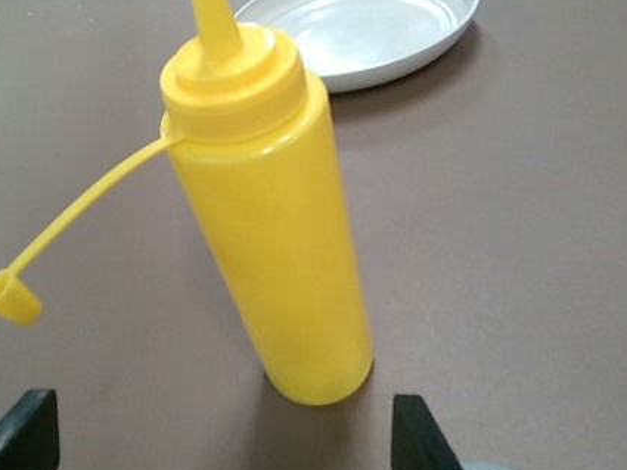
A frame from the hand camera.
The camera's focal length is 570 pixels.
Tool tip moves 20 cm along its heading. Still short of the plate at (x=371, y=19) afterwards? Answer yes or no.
Yes.

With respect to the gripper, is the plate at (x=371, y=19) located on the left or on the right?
right

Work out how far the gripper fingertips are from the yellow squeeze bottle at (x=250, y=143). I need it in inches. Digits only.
3.0

